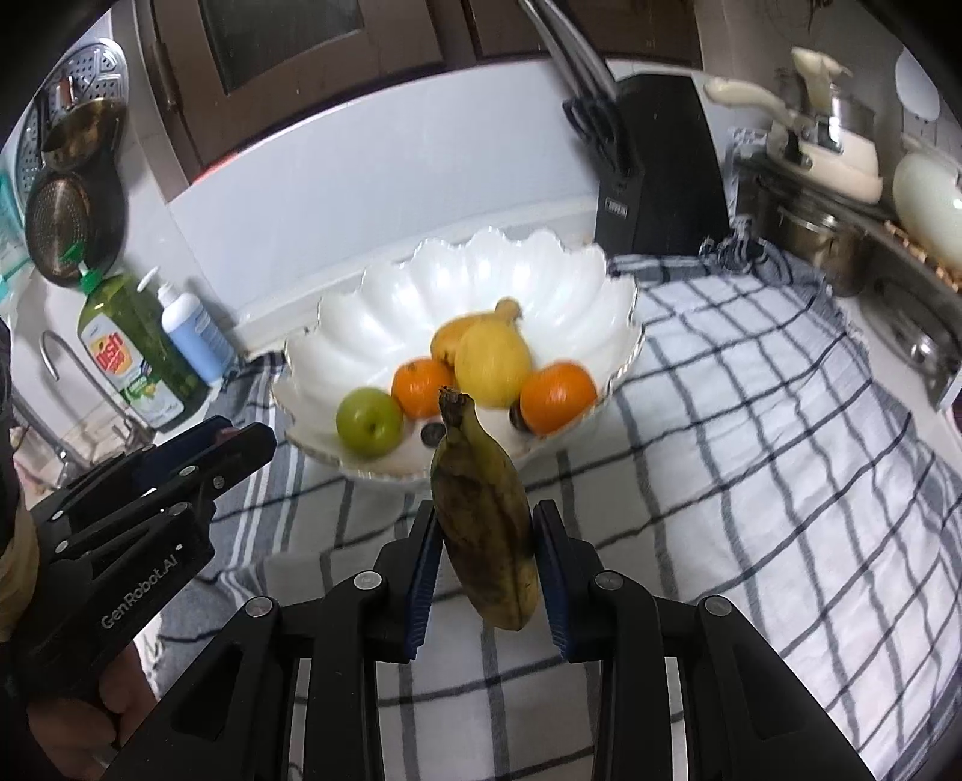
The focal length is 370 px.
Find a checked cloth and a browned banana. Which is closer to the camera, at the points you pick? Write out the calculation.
Checked cloth: pixel (752, 433), depth ≈ 22.0 cm
Browned banana: pixel (484, 523), depth ≈ 9.8 cm
Comparison: 9.8 < 22.0
Answer: browned banana
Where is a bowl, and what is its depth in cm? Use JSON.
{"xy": [481, 271], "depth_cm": 35.0}
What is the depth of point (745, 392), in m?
0.24
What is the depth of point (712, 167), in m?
0.28
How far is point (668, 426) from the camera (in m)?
0.24
